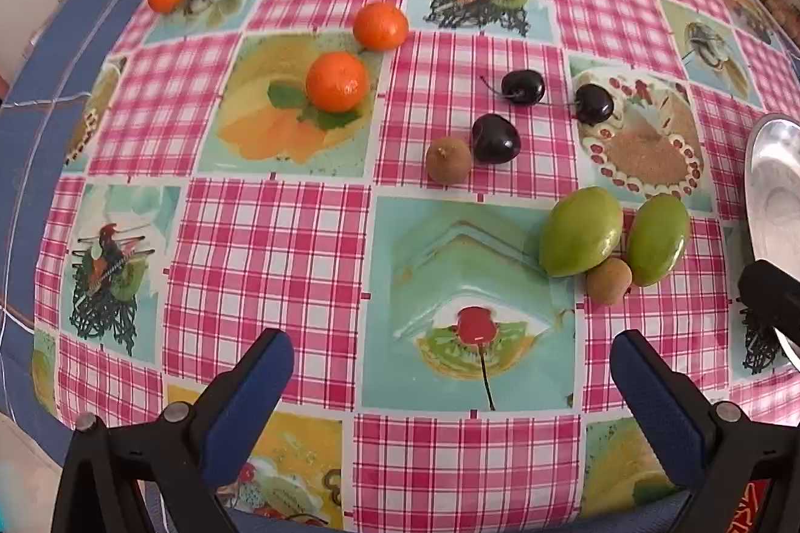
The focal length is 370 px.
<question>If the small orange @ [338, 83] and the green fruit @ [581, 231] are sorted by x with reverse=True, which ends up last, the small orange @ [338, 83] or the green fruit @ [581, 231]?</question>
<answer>the small orange</answer>
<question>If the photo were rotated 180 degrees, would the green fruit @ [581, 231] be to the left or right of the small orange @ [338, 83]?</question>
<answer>left</answer>
